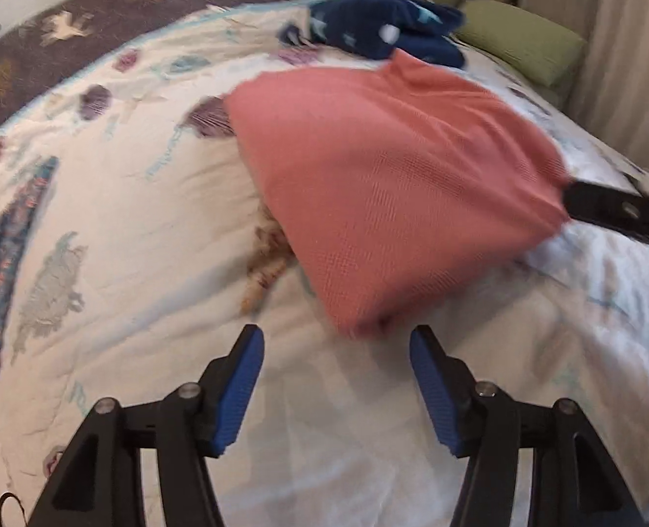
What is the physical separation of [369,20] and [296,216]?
0.347m

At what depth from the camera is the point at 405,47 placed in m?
0.330

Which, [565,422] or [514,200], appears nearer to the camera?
[565,422]

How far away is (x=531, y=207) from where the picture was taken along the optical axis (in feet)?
0.452

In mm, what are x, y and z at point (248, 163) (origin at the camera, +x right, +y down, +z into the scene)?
(-56, -72, 205)

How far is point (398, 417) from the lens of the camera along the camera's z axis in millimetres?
111

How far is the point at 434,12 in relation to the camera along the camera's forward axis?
1.001ft

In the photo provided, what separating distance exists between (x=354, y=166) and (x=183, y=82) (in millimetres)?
374

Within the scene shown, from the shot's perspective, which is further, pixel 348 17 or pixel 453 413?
pixel 348 17

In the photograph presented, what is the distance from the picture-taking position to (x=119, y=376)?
12.4 centimetres

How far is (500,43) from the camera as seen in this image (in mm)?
708

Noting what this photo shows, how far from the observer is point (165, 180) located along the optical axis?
20.8cm

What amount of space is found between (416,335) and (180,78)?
0.481m

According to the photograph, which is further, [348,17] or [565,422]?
[348,17]

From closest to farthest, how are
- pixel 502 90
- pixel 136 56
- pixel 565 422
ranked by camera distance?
pixel 565 422 → pixel 502 90 → pixel 136 56

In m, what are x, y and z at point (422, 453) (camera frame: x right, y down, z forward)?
(0.039, 0.078, 0.101)

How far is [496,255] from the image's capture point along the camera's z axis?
0.414 feet

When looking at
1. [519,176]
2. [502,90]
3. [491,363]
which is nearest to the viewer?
[491,363]

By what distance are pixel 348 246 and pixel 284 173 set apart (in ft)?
0.180

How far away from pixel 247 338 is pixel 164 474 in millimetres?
61

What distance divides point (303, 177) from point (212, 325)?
3.32 inches

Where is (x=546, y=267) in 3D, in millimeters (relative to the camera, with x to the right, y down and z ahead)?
(135, 3, 148)

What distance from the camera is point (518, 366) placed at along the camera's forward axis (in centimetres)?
11.6
